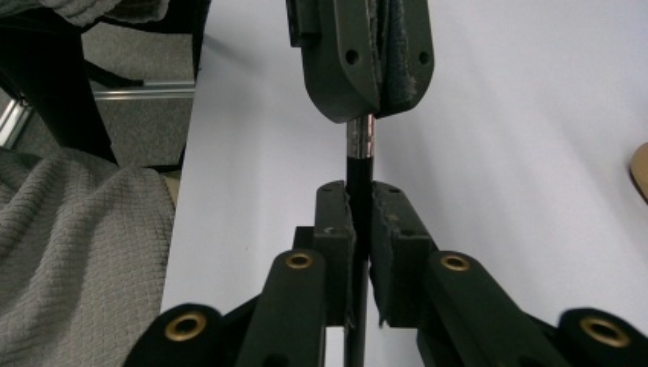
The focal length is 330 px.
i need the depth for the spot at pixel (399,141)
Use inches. 9.6 in
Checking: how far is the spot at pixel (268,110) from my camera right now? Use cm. 25.7 cm
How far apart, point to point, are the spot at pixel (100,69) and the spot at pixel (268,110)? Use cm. 104.0 cm
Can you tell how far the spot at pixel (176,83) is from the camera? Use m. 1.105 m
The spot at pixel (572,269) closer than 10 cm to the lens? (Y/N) N
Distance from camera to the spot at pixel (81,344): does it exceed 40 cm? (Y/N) N
